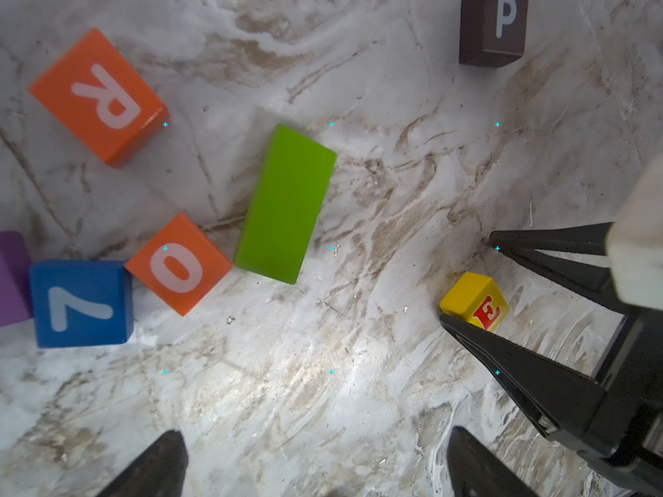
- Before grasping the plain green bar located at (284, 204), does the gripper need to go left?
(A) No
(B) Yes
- B
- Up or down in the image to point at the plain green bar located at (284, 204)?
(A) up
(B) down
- A
